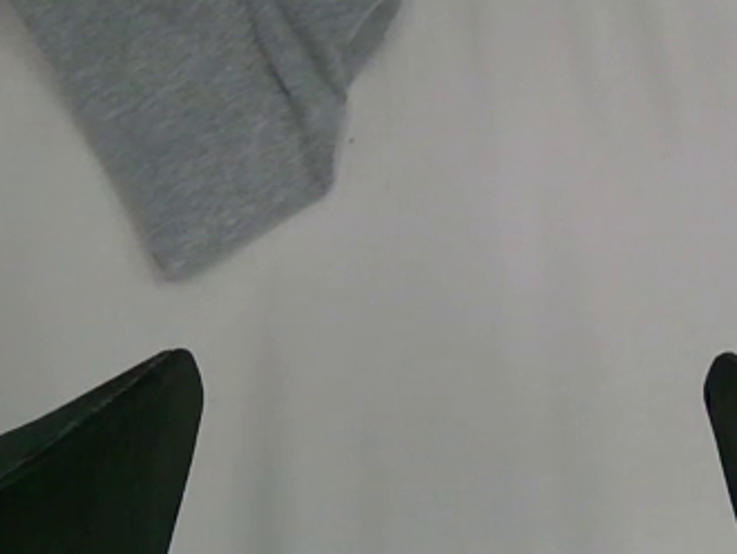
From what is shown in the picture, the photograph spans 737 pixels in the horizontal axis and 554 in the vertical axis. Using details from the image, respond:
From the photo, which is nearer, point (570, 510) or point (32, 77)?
point (570, 510)

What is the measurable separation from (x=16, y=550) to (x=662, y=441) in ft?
1.25

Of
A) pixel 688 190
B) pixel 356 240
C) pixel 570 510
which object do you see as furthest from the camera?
pixel 688 190

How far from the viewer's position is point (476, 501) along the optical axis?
0.40 m

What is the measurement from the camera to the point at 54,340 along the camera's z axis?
403 millimetres

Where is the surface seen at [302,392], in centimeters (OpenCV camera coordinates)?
(-2.9, 5.3, 40.8)

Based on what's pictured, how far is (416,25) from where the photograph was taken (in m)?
0.50

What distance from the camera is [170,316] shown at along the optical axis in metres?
0.41

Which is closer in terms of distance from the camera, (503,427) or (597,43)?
(503,427)

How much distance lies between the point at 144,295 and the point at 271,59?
0.422 feet

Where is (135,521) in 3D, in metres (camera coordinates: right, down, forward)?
(-0.032, 0.034, 0.124)

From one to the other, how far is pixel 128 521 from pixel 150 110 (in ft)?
1.10

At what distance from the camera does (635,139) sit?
19.34 inches

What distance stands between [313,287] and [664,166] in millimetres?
216

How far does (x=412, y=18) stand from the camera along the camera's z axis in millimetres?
502

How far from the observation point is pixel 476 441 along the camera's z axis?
0.41 metres

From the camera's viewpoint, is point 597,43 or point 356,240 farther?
point 597,43

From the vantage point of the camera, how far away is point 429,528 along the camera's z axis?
391mm

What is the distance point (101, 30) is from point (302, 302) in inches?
6.26

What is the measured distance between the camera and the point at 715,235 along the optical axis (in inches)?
18.63

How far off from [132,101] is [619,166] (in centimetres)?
26.1

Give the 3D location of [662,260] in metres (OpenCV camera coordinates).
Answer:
(0.161, -0.009, 0.463)

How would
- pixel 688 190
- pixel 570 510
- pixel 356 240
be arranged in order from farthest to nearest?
pixel 688 190 > pixel 356 240 > pixel 570 510
